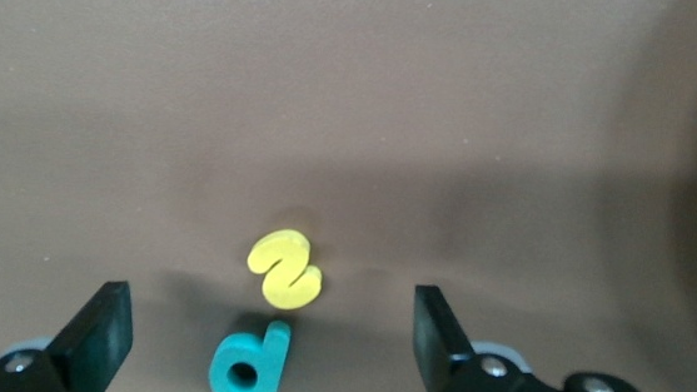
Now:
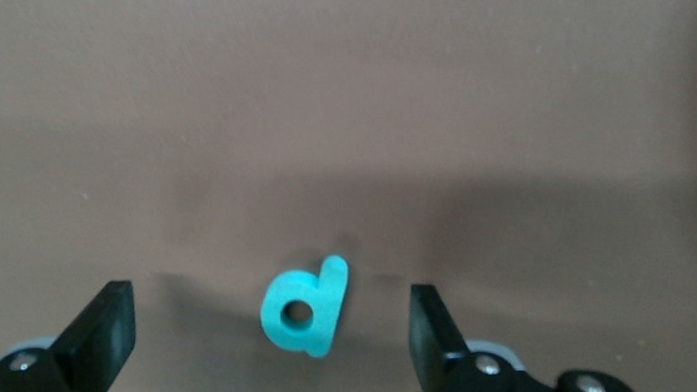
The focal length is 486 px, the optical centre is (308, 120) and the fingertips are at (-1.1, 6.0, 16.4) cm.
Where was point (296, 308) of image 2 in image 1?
[242, 369]
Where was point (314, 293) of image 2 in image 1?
[258, 356]
